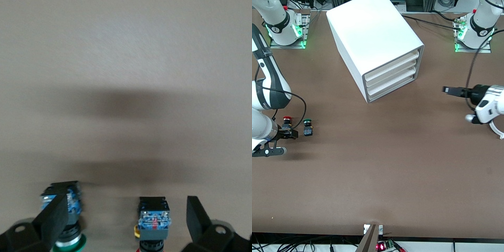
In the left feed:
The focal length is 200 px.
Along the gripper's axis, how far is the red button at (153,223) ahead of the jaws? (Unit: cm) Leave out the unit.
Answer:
6
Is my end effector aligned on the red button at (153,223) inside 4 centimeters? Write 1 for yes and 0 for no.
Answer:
0
